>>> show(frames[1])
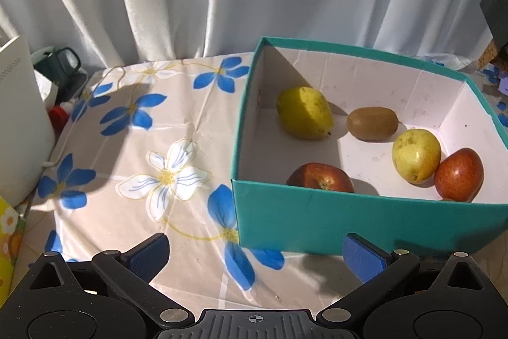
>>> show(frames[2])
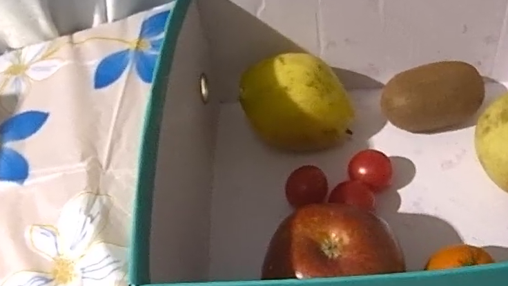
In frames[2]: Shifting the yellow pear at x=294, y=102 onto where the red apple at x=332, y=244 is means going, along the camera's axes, 17 millimeters to the right, 77 millimeters down and 68 millimeters back.
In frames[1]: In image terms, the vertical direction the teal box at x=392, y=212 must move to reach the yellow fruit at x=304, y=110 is up.
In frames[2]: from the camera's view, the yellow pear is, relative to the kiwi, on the left.
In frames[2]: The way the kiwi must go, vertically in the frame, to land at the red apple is down.
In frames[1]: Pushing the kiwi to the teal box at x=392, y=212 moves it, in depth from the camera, closer
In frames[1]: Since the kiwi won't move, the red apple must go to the left in the image to meet it.
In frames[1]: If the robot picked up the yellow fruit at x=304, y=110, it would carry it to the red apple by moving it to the right in the frame.
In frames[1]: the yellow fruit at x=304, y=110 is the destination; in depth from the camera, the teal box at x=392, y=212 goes farther
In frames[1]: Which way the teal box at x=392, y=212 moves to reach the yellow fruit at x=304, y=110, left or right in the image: left.
